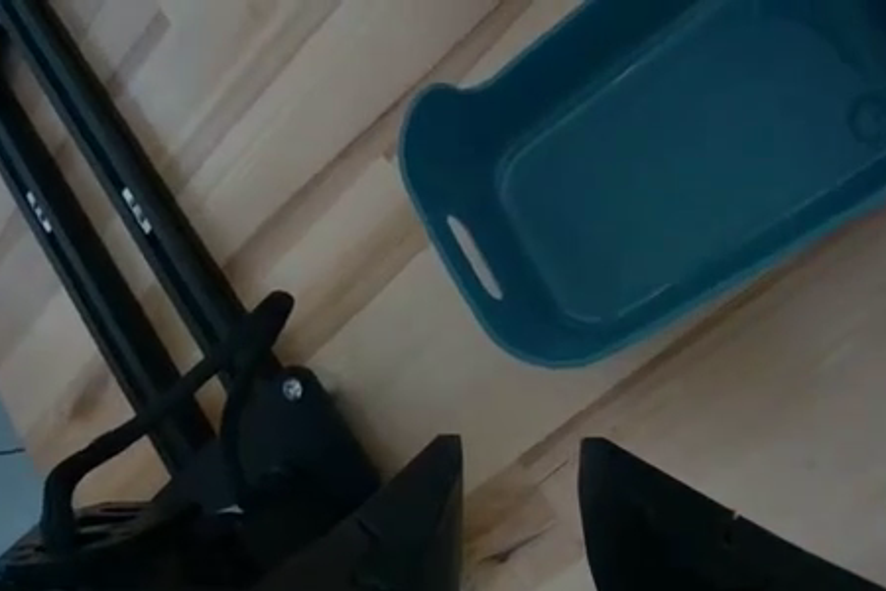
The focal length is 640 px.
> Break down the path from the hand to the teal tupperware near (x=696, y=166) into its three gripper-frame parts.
Right 7.1 centimeters; up 4.3 centimeters; forward 13.6 centimeters.
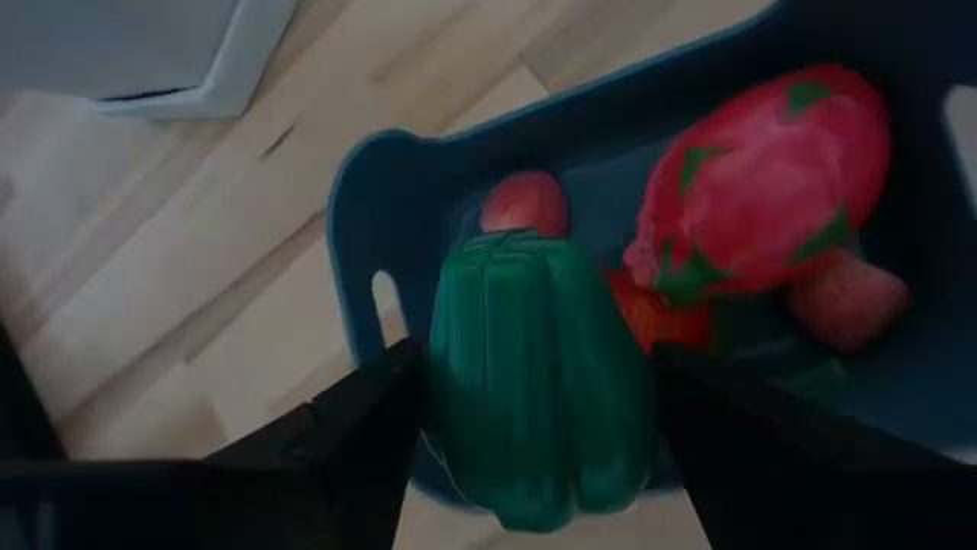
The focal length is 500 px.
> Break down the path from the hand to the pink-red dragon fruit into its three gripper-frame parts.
Right 5.3 centimeters; up 3.9 centimeters; forward 1.8 centimeters.
